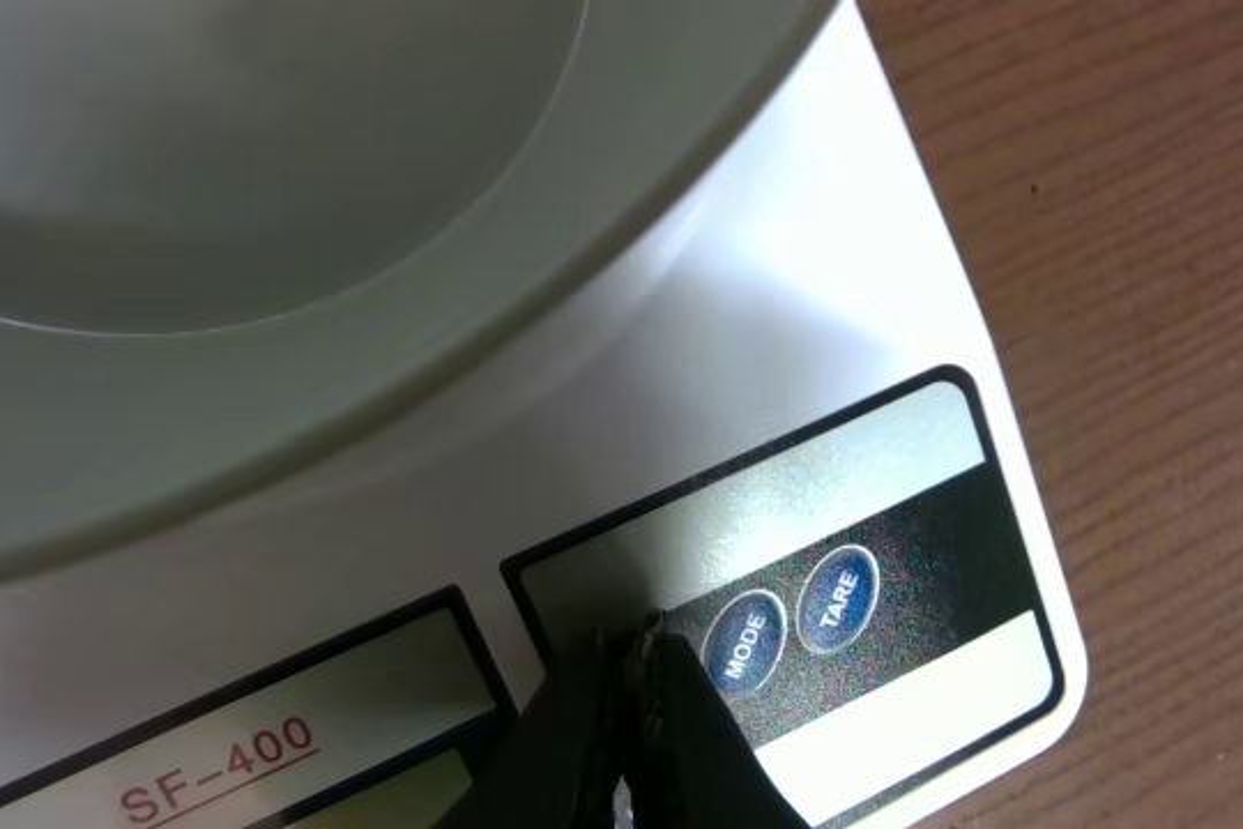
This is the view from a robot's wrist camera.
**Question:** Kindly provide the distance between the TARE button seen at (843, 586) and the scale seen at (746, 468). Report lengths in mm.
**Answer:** 22 mm

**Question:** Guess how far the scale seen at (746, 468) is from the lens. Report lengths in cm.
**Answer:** 9.8 cm

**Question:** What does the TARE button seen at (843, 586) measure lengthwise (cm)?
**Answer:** 1.5 cm

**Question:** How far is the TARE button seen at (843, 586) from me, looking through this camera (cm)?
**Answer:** 10.2 cm

